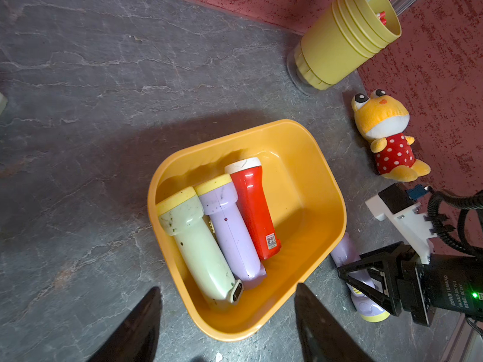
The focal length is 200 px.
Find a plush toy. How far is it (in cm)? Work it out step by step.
Location: (382, 116)
Endpoints: (371, 94), (411, 181)
Size in the image = √((411 − 371)² + (181 − 94)²) = 96 px
Actual size ≈ 19.5 cm
Depth = focal length × actual size ÷ size in the image = 200 × 19.5 ÷ 96 = 40.6 cm
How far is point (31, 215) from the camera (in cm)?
17.7
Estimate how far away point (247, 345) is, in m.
0.233
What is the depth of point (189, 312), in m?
0.155
